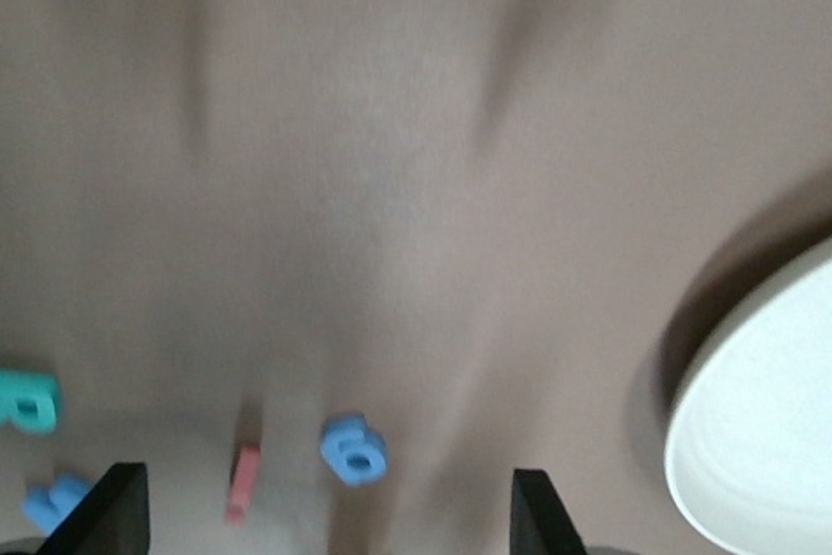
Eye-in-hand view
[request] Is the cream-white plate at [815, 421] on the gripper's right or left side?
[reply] right
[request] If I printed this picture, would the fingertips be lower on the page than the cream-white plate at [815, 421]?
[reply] yes
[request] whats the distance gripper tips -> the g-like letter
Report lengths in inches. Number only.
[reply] 4.9
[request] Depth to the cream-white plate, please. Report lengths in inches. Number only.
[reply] 10.6
